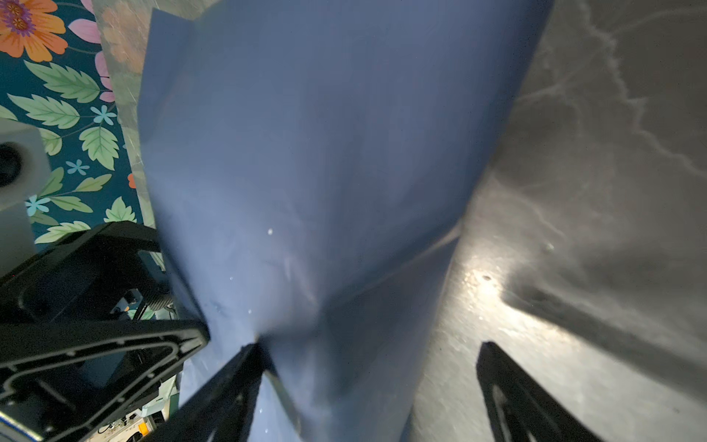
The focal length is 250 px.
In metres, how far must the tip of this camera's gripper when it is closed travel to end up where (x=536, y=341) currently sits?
0.073

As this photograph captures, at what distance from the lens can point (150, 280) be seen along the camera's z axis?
17.4cm

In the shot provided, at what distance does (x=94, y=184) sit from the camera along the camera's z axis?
490 millimetres

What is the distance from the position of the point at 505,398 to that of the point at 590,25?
114 mm

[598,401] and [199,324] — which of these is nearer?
[598,401]

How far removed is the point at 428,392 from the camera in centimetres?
15.0

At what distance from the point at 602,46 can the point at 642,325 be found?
87mm

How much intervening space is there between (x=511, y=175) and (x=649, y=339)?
6.9cm

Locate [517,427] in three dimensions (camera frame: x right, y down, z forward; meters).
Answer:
(0.050, 0.068, 0.084)

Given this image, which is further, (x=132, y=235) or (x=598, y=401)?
(x=132, y=235)

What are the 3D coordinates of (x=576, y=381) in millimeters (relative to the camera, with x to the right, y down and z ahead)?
(83, 64, 100)

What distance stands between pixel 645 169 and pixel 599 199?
0.013 meters

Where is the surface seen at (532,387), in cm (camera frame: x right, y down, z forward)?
(5.0, 5.1, 7.6)

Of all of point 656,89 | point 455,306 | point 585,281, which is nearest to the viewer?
point 656,89

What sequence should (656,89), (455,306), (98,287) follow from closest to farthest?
(656,89), (455,306), (98,287)

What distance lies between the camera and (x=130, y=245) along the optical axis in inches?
6.33

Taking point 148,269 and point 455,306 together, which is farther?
point 148,269

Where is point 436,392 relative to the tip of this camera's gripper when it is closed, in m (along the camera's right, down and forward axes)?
(0.040, 0.049, 0.051)

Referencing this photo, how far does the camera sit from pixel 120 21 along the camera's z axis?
1.000 feet

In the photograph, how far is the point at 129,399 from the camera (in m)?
0.124

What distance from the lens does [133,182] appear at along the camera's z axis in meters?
0.533

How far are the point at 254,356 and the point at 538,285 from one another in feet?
0.355

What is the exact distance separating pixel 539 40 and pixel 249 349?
0.447 ft

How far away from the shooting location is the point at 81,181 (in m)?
0.475

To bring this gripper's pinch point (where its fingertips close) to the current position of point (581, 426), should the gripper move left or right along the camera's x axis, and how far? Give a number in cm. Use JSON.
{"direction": "right", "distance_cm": 5.7}

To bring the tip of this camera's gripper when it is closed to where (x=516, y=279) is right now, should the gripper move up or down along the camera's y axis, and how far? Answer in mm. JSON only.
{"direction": "up", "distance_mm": 24}

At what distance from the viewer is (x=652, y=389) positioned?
8.6 cm
